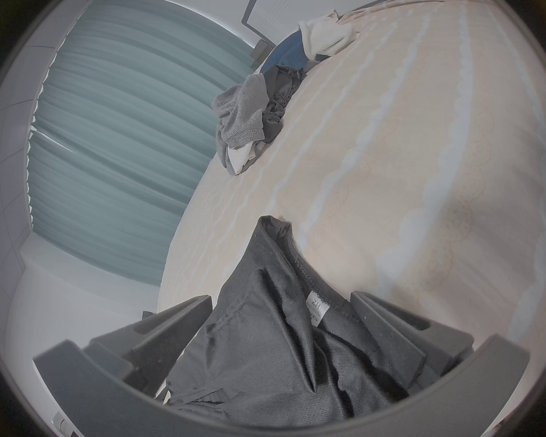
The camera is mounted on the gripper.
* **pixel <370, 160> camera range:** 0.109 m
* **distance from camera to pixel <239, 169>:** 0.332 m
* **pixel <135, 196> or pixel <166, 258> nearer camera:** pixel <135, 196>
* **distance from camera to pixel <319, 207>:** 0.135 m
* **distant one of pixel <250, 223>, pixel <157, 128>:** pixel <157, 128>
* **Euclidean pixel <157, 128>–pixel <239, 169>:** 1.383 m
